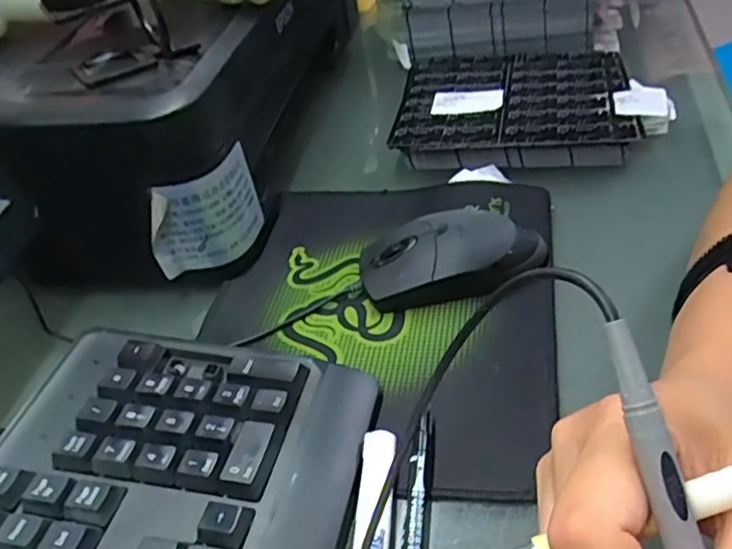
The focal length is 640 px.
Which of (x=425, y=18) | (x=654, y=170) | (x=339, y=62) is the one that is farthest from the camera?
(x=339, y=62)

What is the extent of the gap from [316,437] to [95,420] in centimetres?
10.1

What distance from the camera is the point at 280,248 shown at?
454 mm

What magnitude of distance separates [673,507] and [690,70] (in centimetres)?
55.0

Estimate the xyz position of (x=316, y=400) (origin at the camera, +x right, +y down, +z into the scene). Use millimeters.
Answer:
(-24, 62, 310)

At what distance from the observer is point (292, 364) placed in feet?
1.05

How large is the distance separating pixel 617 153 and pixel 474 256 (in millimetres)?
180

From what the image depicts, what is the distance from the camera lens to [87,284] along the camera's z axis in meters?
0.44

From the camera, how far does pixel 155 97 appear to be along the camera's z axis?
1.180 ft

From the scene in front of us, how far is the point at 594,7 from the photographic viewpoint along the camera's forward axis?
2.034 ft

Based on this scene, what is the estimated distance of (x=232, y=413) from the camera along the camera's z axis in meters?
0.30

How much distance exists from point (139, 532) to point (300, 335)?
0.15m

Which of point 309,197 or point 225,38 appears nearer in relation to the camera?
point 225,38

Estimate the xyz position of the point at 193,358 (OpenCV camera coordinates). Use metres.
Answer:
(-0.089, 0.044, 0.340)

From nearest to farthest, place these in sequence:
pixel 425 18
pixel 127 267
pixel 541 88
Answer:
pixel 127 267 < pixel 541 88 < pixel 425 18

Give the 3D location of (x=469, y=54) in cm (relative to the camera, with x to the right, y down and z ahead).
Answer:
(9.8, -20.3, 60.4)

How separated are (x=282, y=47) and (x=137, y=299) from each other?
21.6 cm

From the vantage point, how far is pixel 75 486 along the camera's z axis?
0.28 m

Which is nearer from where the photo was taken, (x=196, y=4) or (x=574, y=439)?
(x=574, y=439)

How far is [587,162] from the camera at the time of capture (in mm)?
478

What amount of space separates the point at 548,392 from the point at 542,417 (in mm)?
15

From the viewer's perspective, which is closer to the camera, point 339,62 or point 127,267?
point 127,267

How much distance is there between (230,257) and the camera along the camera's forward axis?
42.4 centimetres
